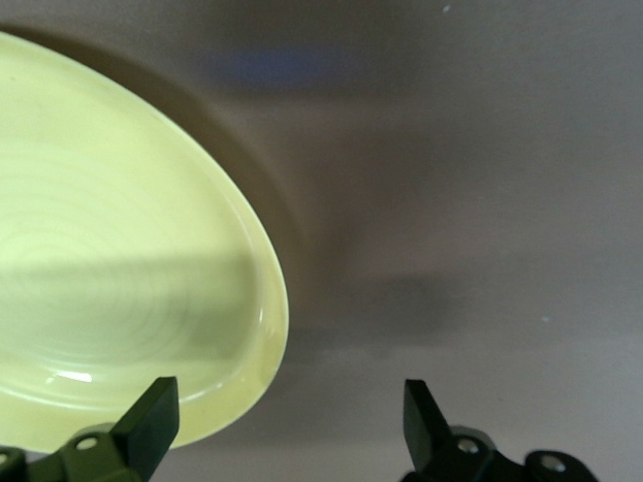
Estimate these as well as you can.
(1) Depth estimate for the point at (139, 118), please.
Solution: Estimated at 126 mm.
(2) Find the distance between the yellow plate near (103, 285) and the camera.
Solution: Somewhere near 160 mm.
(3) From this vantage point, how far off is the point at (590, 313)?
Solution: It's 173 mm away.
